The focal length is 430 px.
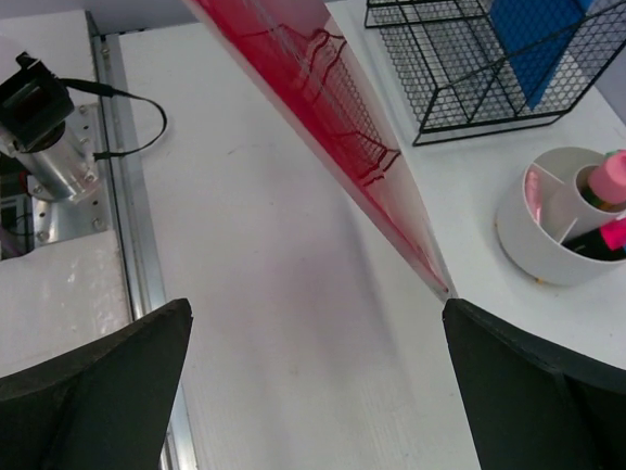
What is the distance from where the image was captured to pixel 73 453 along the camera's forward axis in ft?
0.26

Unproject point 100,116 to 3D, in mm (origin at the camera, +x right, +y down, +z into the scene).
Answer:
(-286, -159, 580)

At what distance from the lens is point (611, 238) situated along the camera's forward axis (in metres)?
0.43

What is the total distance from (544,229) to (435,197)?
13.7 cm

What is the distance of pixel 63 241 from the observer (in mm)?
495

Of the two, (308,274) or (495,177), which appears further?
(495,177)

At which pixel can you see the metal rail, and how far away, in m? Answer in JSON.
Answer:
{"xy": [133, 197], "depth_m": 0.534}

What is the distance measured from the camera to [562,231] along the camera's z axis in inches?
17.53

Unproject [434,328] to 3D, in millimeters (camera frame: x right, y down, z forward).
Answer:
(137, 105, 477)

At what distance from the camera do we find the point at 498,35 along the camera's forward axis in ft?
2.08

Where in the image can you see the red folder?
(317, 122)

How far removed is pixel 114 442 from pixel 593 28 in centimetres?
59.6

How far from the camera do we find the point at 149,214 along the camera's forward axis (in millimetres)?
524

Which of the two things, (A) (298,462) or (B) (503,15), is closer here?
(A) (298,462)

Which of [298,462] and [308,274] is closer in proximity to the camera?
[298,462]

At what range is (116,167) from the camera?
21.66 inches

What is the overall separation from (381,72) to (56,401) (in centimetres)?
65.6

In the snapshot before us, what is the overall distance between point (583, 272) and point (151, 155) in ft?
1.75

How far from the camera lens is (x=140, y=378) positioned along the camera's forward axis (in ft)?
0.35
